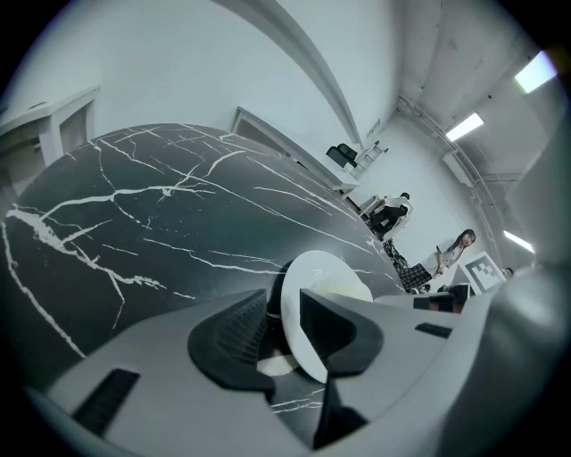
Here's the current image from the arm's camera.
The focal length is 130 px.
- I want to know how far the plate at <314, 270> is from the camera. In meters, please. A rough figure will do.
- Estimated at 0.16 meters.
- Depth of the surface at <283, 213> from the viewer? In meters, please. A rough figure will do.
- Approximately 0.21 meters.
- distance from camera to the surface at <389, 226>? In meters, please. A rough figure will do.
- Roughly 2.23 meters.
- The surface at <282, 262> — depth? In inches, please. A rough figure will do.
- The surface at <282, 262> sits about 6 inches away.
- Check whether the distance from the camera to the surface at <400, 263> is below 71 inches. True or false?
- false
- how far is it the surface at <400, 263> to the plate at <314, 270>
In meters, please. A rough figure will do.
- About 3.87 meters.
